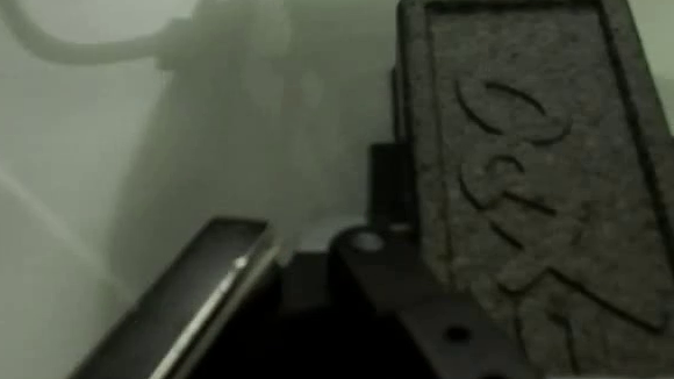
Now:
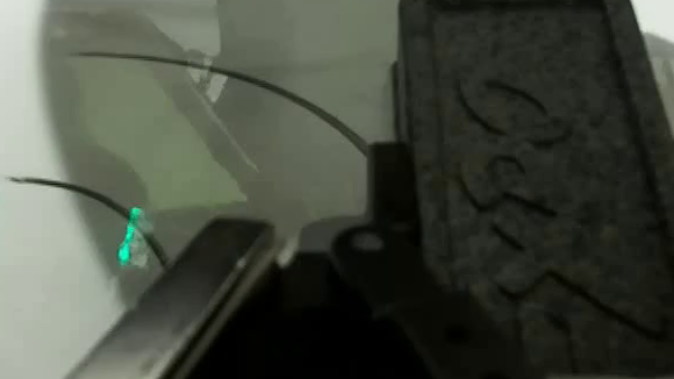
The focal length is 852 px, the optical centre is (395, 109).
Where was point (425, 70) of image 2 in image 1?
moved
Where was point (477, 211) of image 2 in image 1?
moved
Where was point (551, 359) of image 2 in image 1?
moved
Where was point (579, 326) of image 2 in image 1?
moved
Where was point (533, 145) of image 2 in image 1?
moved
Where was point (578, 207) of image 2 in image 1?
moved
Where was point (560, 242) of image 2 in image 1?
moved
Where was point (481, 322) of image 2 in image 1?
on the gripper
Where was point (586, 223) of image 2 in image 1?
moved
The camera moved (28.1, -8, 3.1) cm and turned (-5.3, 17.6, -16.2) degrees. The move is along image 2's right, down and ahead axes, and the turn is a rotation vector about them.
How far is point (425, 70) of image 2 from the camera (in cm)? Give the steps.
Match in image 1: it moved, so can't triangulate
Depth ≈ 16.5 cm
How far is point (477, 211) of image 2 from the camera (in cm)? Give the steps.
Match in image 1: it moved, so can't triangulate
Depth ≈ 14.6 cm
